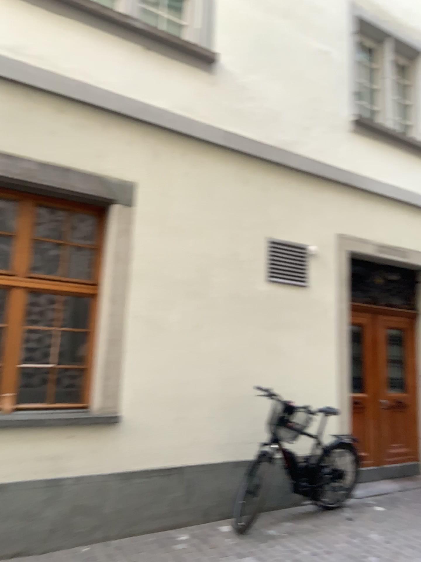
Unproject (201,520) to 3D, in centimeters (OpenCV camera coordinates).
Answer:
(-9, 219, 432)

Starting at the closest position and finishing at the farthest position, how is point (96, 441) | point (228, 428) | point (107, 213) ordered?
point (96, 441) < point (107, 213) < point (228, 428)

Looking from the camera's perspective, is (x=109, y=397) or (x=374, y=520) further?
(x=374, y=520)

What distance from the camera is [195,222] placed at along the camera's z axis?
4734 mm

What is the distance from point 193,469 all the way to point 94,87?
3.58 metres

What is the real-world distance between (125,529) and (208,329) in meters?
1.87

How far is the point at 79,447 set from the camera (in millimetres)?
3861

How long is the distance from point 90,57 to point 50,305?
7.45 feet

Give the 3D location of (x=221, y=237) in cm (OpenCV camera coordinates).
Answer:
(10, -43, 487)

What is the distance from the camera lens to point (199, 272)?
4.69 m

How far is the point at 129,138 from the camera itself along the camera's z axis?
4449 millimetres

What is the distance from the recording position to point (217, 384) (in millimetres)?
4648

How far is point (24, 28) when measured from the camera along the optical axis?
13.1ft

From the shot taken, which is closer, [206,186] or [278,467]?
[278,467]

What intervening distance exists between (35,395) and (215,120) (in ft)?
10.3

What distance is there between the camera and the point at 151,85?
15.2ft

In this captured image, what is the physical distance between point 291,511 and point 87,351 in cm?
256

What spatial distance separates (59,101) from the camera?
4109mm

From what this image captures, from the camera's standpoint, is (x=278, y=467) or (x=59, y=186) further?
(x=278, y=467)

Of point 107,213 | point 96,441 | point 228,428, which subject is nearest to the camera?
point 96,441

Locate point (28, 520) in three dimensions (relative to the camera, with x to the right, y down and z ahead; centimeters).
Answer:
(-138, 182, 358)

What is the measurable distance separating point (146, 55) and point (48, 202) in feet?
5.80

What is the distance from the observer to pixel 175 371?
443 centimetres
